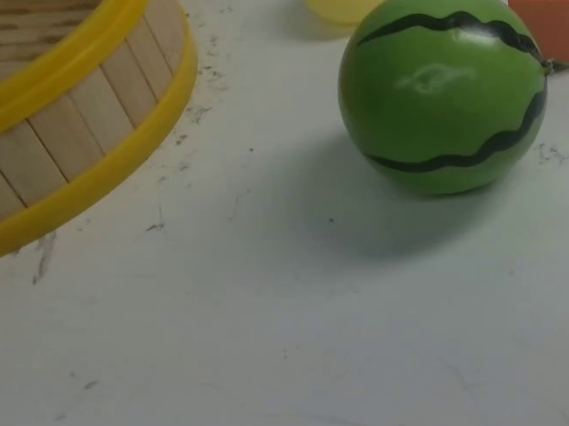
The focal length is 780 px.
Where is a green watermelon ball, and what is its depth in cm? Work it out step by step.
Position in the image: (444, 66)
Endpoints: (369, 14), (515, 161)
Span in pixels = √((515 - 369)² + (161 - 14)²) = 207 px
Physical span ≈ 7.3 cm
Distance = focal length × physical span / span in pixels = 780 × 7.3 / 207 = 27.5 cm
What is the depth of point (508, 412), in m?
0.236
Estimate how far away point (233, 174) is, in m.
0.335
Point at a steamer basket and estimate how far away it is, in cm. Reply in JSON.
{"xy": [15, 105], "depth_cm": 29.5}
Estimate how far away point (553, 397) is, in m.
0.236
